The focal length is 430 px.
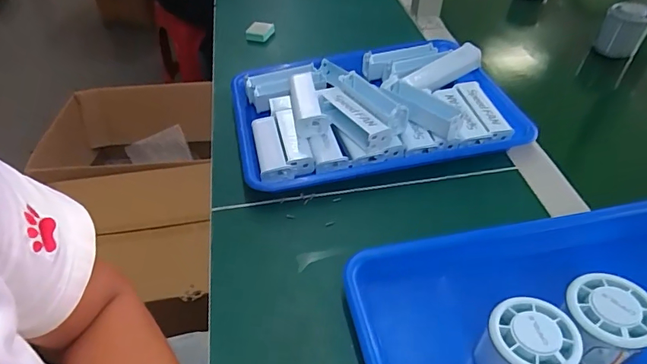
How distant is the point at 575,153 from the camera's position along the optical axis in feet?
3.672

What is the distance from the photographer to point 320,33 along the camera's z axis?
1175mm

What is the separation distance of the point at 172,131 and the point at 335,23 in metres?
0.558

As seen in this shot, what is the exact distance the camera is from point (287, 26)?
4.027 feet

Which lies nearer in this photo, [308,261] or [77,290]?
[77,290]

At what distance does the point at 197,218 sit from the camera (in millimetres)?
877

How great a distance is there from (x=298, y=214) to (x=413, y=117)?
18.0cm

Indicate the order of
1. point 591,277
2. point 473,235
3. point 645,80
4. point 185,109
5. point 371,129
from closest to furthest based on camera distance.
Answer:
point 591,277 → point 473,235 → point 371,129 → point 645,80 → point 185,109

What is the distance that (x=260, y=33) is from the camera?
30.11 inches

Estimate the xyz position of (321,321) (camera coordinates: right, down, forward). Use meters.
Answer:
(-0.002, 0.124, 0.378)

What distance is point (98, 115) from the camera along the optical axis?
124.7 cm

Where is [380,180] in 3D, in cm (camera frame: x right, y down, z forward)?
(6.3, -0.1, 49.9)

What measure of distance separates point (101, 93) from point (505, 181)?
45.94 inches

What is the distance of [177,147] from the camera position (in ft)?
4.195

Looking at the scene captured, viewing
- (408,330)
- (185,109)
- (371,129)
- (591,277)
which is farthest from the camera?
(185,109)

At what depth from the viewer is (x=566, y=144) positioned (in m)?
1.119

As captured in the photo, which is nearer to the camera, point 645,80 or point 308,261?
point 308,261

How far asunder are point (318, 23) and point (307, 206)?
31.92 inches

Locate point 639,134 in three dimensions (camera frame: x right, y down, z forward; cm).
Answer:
(69.8, -10.2, 104.6)

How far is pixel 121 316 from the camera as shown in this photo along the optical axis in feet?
1.066

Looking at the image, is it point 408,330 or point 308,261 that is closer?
point 408,330

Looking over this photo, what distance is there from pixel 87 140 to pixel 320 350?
3.922 feet

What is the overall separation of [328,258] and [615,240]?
0.271 metres
